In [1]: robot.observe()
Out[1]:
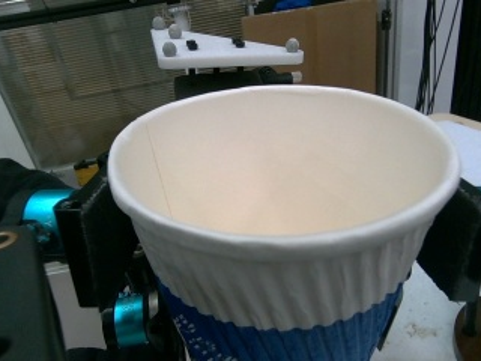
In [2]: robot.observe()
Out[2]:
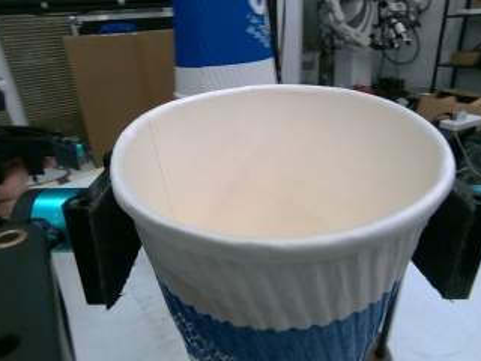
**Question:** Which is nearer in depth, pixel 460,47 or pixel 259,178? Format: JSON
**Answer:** {"value": "pixel 259,178"}

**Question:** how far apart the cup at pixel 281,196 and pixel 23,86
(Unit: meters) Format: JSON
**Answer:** {"value_m": 2.69}

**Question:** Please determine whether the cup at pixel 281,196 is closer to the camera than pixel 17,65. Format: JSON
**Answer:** {"value": true}

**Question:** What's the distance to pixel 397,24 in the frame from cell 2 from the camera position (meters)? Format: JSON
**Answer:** {"value_m": 2.74}

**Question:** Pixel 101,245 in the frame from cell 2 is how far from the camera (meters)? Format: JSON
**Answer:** {"value_m": 0.08}

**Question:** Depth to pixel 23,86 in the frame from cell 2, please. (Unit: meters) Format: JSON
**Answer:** {"value_m": 2.24}

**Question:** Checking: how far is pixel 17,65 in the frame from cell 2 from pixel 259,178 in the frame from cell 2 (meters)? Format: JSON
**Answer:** {"value_m": 2.68}

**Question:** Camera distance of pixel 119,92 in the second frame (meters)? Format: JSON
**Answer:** {"value_m": 1.86}

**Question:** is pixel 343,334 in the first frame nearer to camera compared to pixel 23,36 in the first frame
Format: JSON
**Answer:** {"value": true}

